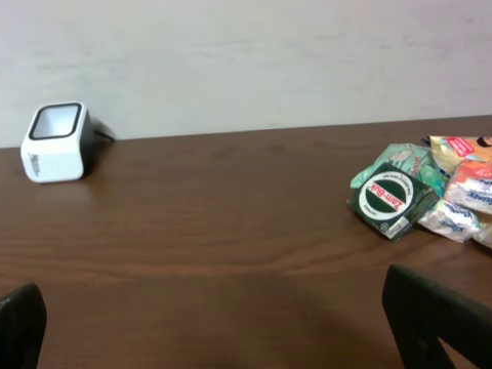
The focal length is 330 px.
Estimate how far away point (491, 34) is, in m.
0.514
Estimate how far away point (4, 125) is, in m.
0.620
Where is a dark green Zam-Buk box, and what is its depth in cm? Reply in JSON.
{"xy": [393, 200], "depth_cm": 33.6}
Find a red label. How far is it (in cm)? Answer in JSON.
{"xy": [460, 147], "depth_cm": 36.8}
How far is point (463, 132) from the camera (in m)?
0.539
